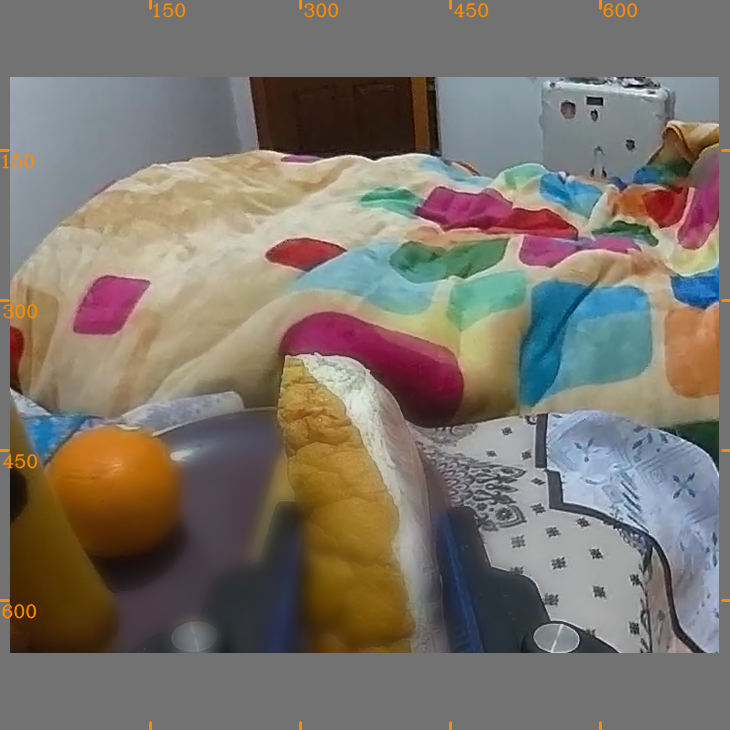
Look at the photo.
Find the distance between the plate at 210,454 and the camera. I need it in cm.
32.3 cm.
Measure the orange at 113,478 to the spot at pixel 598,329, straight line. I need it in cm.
41.8 cm.
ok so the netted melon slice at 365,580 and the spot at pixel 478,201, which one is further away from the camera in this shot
The spot at pixel 478,201.
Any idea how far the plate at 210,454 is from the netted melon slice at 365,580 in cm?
24.2 cm.
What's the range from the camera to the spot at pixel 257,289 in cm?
60.9 cm.
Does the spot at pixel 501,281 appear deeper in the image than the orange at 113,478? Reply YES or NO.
YES.
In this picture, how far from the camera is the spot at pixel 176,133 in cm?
226.7 cm.
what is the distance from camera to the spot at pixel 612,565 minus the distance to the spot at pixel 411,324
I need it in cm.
-28.5 cm.
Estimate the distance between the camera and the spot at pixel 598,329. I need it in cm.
50.4 cm.
